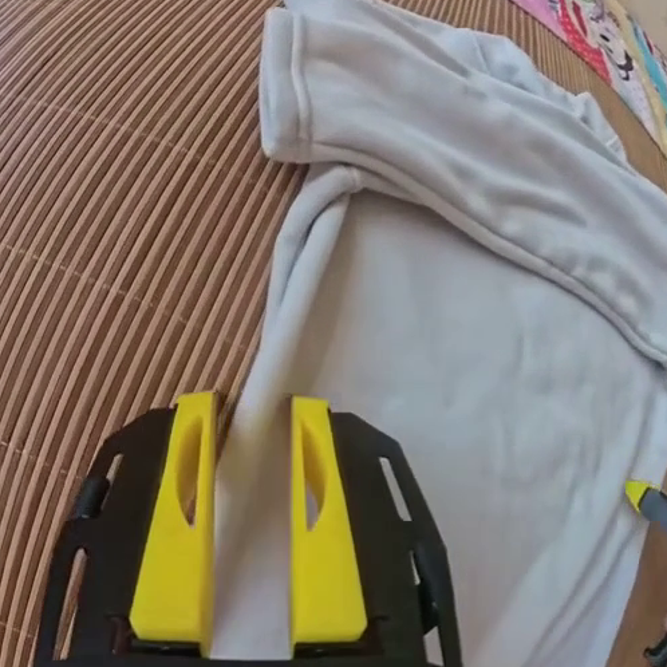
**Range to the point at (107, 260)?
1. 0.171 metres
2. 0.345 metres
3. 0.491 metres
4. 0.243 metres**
1. 0.171 metres

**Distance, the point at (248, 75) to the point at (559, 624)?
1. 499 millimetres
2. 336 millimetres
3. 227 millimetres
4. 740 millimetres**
1. 499 millimetres

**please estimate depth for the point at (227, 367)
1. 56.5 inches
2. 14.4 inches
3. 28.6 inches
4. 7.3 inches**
4. 7.3 inches

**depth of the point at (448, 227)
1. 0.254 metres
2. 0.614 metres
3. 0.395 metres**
1. 0.254 metres

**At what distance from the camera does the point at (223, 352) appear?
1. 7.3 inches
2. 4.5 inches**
1. 7.3 inches

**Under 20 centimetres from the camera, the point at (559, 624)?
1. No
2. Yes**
1. No

